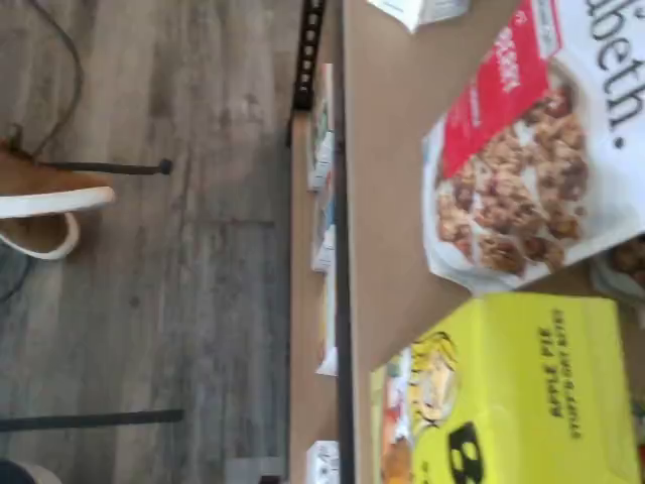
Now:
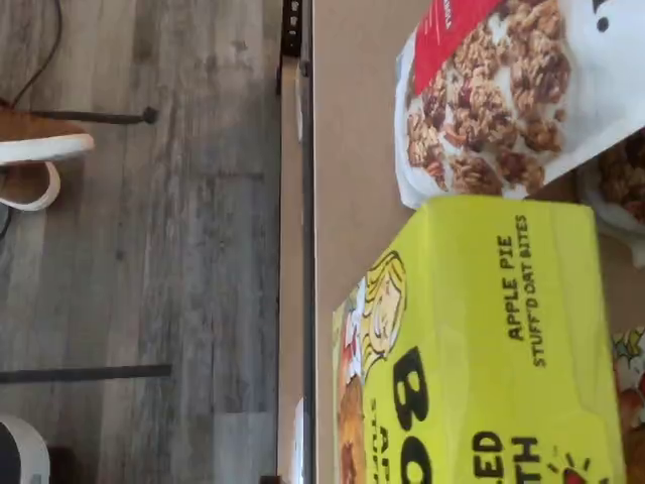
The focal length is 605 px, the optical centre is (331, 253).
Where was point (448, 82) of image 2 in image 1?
[477, 172]
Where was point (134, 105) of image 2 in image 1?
[150, 157]
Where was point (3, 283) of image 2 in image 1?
[20, 330]
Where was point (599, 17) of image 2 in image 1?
[615, 136]
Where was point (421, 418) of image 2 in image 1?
[476, 481]
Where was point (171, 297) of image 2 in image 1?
[184, 343]
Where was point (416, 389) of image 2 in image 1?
[472, 458]
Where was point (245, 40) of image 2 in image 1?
[256, 95]
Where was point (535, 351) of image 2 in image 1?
[572, 426]
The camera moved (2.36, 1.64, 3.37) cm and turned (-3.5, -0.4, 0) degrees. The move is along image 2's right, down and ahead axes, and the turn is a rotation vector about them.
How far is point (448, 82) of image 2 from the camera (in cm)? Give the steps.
Same point in image 1: (477, 172)
Lens distortion: small
Corrected for the turn = (477, 172) rotated by (3.5, 0.4, 0) degrees = (483, 134)
Shift in y = 134 - 82 = 52 px
Pixels from centre = 134 - 253 = -119 px
Depth = (focal length * move down - pixels from centre * move ahead) / shift = (605 * 1.64 - (-119) * 3.37) / 52 = (992.2 - (-401.03)) / 52 = 1393.23 / 52 = 26.8 cm
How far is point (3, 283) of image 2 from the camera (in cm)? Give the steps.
Same point in image 1: (20, 330)
Lens distortion: small
Corrected for the turn = (20, 330) rotated by (3.5, 0.4, 0) degrees = (27, 292)
Shift in x = 27 - 3 = 24 px
Pixels from centre = 27 - 331 = -304 px
Depth = (focal length * move right - pixels from centre * move ahead) / shift = (605 * 2.36 - (-304) * 3.37) / 24 = (1427.8 - (-1024.48)) / 24 = 2452.28 / 24 = 102.2 cm
